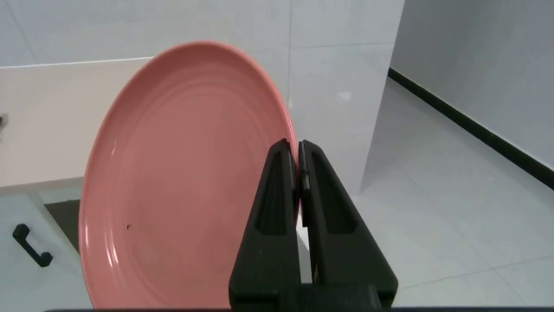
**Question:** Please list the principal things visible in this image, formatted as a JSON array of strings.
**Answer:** ["pink plate", "black gripper fingers", "white cabinet with a black handle", "pale countertop", "light tiled floor", "grey wall with a dark baseboard"]

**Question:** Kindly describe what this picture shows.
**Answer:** A black gripper holds a pink plate by its edge in a room with a pale countertop, a white cabinet and a light tiled floor.

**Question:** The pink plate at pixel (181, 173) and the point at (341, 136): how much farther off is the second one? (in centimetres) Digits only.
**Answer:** 113.1

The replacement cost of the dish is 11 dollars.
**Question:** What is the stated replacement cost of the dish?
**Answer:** 11 dollars.

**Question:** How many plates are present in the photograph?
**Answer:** There is one plate in the photograph.

